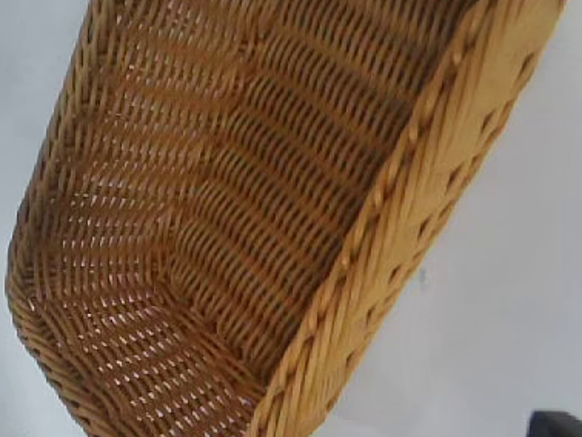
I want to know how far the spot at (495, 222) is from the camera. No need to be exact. 0.30 m
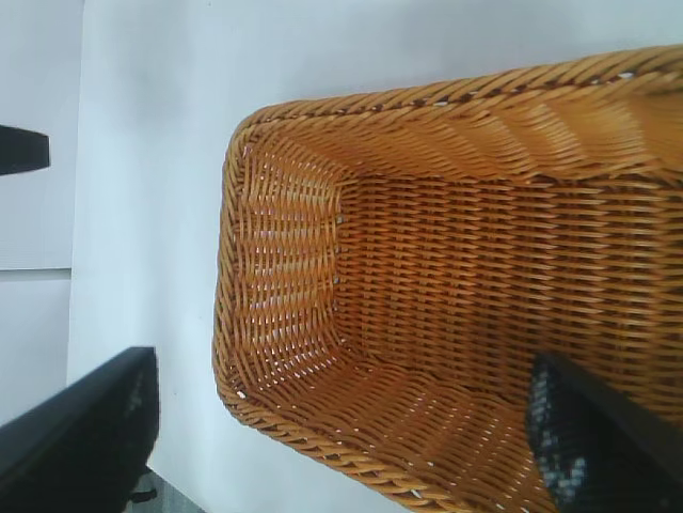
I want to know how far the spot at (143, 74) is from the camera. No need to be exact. 0.58 m
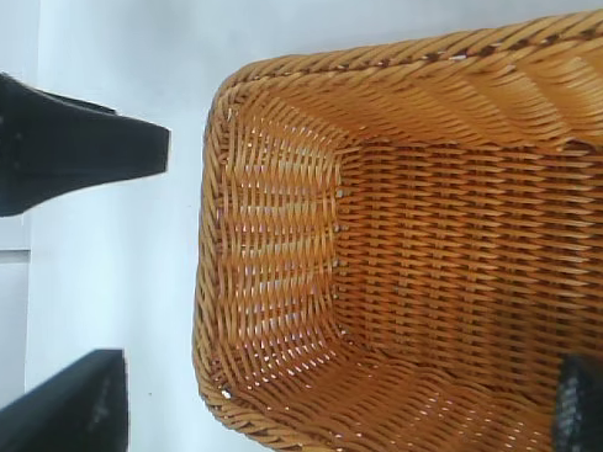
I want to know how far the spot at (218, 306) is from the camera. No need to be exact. 0.35 m
